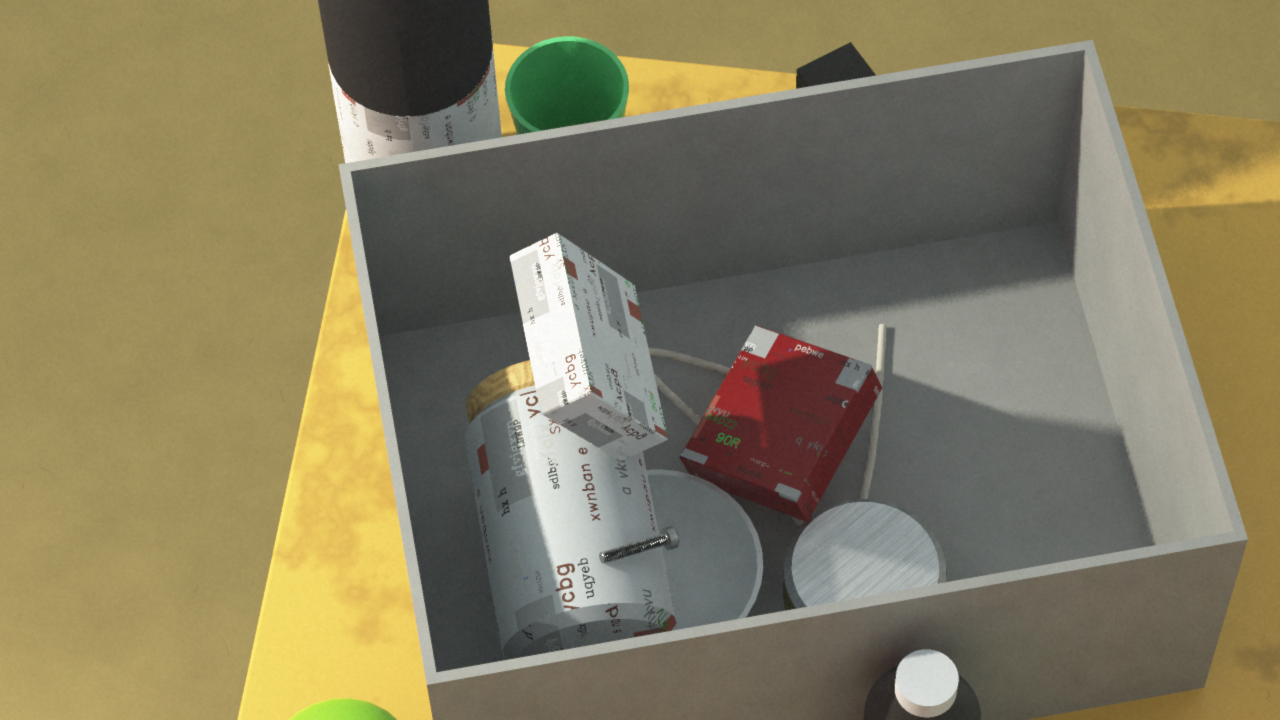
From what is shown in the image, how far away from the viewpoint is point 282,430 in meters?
2.594

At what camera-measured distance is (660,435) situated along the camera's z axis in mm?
1707

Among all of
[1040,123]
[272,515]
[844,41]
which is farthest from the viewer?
[844,41]

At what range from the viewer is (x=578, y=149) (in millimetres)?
1773

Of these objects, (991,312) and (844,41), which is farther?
(844,41)

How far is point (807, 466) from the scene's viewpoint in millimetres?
1777

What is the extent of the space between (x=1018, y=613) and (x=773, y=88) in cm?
43.9

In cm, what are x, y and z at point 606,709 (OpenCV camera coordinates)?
(-1.6, 17.1, 166.6)

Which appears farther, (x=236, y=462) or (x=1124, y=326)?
(x=236, y=462)

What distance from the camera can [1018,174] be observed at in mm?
1874

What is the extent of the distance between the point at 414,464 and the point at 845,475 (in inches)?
9.25

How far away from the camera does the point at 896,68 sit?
275.1cm

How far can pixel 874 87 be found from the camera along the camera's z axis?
1775 mm

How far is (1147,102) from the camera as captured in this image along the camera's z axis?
2.730 meters

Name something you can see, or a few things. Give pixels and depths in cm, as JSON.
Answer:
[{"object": "jar", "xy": [559, 526], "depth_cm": 169.6}, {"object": "bolt", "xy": [643, 545], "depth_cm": 169.4}]

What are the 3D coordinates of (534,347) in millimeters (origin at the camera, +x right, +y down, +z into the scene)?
(-52, -6, 1680)

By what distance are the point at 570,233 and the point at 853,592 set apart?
0.252 meters

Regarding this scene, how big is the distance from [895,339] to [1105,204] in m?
0.157
